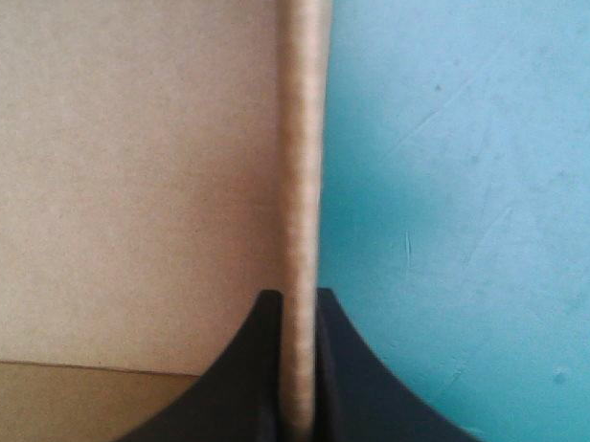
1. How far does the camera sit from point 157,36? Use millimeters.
153 millimeters.
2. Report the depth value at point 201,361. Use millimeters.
186 millimeters.
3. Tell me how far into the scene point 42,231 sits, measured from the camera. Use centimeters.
17.7 centimeters.
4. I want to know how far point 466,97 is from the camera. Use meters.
0.150 meters.
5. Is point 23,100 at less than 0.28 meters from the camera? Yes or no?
Yes.
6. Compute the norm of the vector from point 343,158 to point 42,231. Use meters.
0.114 meters.
